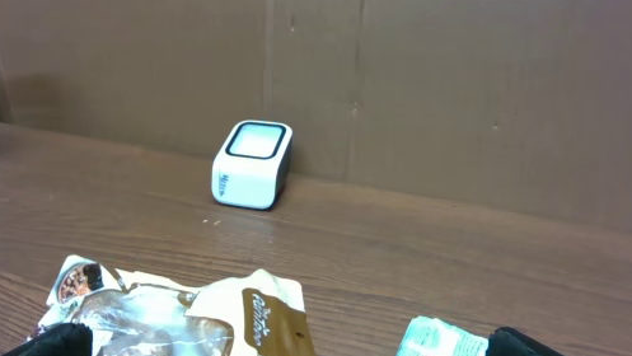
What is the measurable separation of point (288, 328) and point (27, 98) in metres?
0.852

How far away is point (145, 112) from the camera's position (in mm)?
759

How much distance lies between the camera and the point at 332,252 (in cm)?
46.9

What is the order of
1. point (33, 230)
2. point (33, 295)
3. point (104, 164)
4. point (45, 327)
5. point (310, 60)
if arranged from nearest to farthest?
point (45, 327), point (33, 295), point (33, 230), point (310, 60), point (104, 164)

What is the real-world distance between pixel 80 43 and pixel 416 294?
2.431ft

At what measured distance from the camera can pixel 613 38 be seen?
0.500m

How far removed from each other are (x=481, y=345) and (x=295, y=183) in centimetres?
38.5

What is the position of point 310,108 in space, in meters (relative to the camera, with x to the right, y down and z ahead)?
(-0.009, -0.107, 0.650)

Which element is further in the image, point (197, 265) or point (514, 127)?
point (514, 127)

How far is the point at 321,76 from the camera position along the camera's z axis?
24.64 inches

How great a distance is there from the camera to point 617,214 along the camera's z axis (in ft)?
1.846

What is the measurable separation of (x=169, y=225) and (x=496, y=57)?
46.4 centimetres

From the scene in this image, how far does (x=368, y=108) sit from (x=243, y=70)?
210mm

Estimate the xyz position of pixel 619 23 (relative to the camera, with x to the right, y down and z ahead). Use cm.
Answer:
(34.3, -17.4, 49.3)

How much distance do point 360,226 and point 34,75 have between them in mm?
760

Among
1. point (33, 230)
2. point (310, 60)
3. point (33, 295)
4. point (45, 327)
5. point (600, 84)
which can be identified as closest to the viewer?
point (45, 327)

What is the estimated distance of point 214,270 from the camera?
0.423m

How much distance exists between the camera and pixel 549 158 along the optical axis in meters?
0.565

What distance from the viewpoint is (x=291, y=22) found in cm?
61.2

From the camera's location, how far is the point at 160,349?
290 mm

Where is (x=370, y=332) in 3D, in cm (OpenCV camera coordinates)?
(4.7, 13.3, 35.4)

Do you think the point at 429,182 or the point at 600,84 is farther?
the point at 429,182

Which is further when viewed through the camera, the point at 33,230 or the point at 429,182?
the point at 429,182
